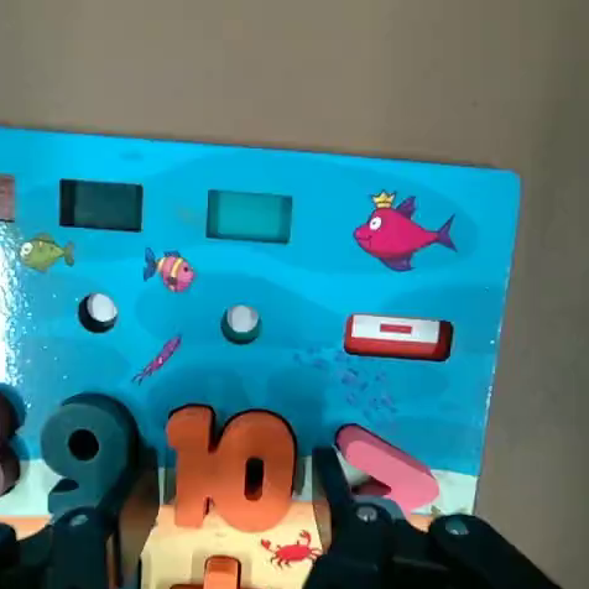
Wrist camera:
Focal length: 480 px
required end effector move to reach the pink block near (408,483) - Right: 2.2 inches, down: 0.1 inches, back: 0.2 inches
